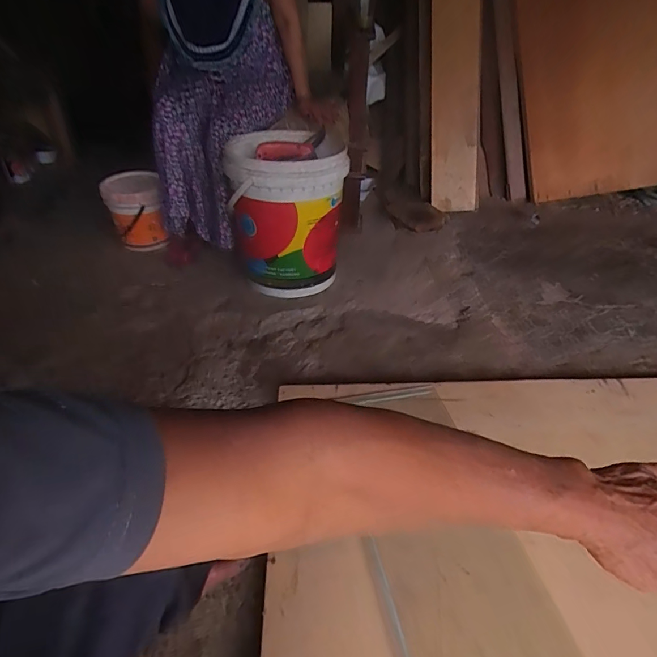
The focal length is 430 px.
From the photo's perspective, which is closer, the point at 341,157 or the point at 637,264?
the point at 341,157

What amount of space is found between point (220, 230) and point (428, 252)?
664mm

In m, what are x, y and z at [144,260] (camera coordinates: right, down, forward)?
(-0.535, -0.197, 1.257)

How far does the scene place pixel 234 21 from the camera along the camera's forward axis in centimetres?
116.1

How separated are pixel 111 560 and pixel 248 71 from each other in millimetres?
1356

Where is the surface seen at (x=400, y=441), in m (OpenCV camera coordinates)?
(0.041, 0.064, 0.245)

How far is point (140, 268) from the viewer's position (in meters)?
1.230

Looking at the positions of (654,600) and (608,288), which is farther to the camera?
(608,288)

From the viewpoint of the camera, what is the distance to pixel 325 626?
1.731 feet

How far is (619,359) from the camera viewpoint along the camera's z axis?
39.52 inches

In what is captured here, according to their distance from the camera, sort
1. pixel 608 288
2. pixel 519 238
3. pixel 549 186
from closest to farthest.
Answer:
1. pixel 608 288
2. pixel 519 238
3. pixel 549 186

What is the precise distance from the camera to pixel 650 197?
1777mm

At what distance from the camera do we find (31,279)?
125.3cm

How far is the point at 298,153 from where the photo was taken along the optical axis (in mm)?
1134

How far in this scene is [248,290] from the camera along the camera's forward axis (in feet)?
3.770

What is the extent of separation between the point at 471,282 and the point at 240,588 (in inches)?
39.73

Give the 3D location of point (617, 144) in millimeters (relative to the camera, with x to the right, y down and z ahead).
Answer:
(1141, -727, 1703)

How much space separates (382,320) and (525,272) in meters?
0.541

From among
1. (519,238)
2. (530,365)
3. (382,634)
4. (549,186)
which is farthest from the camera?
(549,186)

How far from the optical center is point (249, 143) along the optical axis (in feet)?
3.725

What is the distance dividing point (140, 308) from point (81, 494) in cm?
107.2

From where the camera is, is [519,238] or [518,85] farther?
[518,85]

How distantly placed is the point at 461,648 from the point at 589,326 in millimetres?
880
